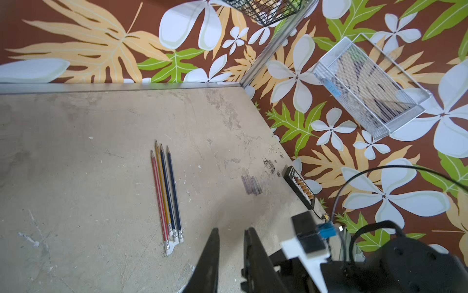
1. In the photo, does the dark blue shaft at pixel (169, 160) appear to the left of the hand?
yes
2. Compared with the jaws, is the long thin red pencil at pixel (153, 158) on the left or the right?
Left, that's it.
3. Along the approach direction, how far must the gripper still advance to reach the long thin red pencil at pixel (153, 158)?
231mm forward.
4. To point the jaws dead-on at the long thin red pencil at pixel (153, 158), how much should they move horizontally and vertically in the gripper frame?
It's 164mm left and 89mm down in the gripper's frame.
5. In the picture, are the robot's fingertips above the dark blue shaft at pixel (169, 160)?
No.
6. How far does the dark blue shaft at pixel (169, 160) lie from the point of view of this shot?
It's roughly 359mm from the lens.
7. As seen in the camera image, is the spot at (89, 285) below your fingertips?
Yes.
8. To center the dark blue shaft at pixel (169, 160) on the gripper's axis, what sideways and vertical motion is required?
The sideways and vertical offset from the gripper's axis to the dark blue shaft at pixel (169, 160) is 138mm left and 102mm down.
